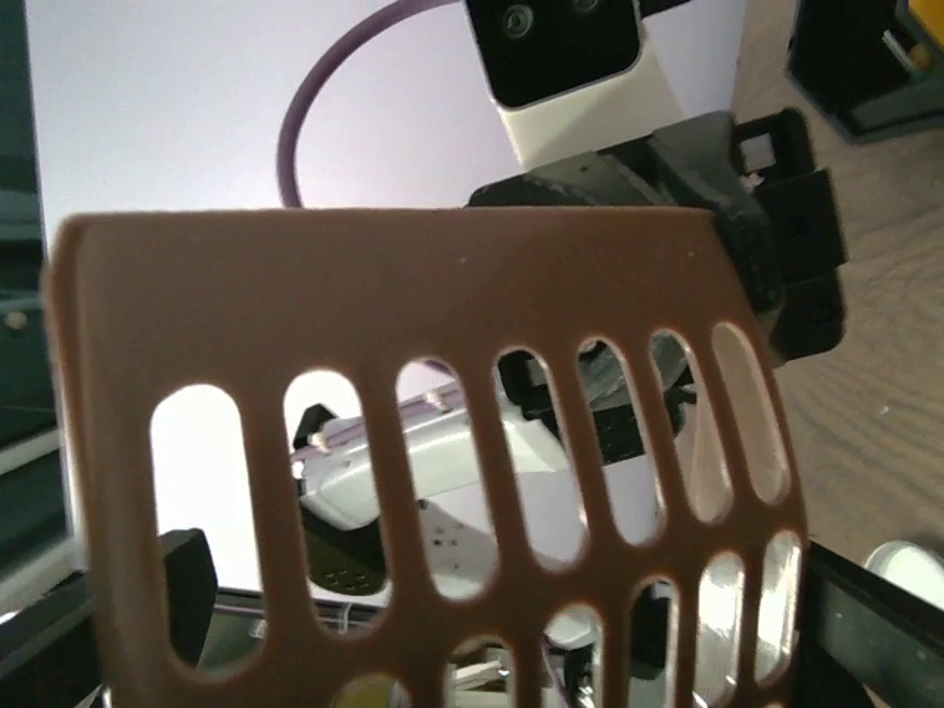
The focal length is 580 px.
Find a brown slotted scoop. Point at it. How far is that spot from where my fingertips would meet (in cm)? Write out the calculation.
Where the fingertips would meet: pixel (478, 561), depth ≈ 9.5 cm
Brown slotted scoop: pixel (244, 301), depth ≈ 6.0 cm
Forward = object depth - fingertip depth = 6.0 - 9.5 = -3.5 cm
Right of the fingertips ≈ -2.5 cm
Down from the fingertips ≈ -4.0 cm
Distance = sqrt(forward^2 + right^2 + down^2) = sqrt((-3.5)^2 + (-2.5)^2 + (-4.0)^2) = 5.9 cm
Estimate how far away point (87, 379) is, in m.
0.054
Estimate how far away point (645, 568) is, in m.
0.070
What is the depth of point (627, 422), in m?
0.288
